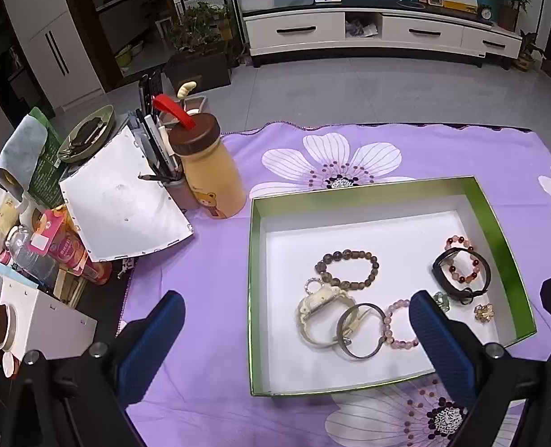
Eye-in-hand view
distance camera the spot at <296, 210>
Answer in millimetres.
around 319 millimetres
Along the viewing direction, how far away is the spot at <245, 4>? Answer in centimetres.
around 122.7 centimetres
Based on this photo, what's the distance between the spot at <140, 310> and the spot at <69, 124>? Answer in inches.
around 97.6 inches
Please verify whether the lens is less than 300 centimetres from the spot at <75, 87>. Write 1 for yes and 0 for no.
1
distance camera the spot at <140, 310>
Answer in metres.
around 0.326 metres
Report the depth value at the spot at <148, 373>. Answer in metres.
around 0.077 metres
